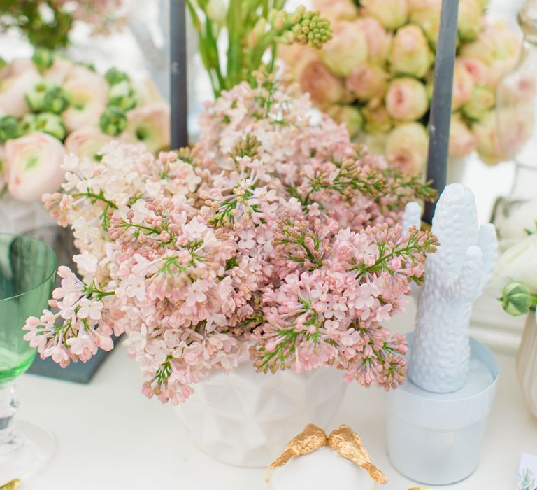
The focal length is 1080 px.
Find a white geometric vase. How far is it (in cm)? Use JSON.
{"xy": [259, 411], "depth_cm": 87.3}
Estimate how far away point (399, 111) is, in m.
1.14
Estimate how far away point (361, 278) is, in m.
0.79
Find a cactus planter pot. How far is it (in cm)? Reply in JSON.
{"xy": [446, 352], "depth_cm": 87.2}
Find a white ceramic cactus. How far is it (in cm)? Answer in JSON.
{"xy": [451, 292], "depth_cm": 84.6}
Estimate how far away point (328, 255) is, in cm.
82.0
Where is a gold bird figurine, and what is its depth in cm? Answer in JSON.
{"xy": [354, 451], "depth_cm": 82.0}
